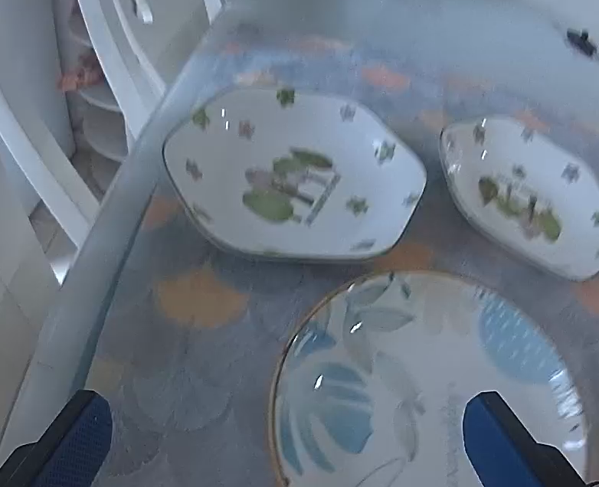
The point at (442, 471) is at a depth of 236 mm.
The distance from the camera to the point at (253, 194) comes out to 352 mm.
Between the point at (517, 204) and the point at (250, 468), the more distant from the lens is the point at (517, 204).
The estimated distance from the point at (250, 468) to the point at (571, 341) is 258 mm.
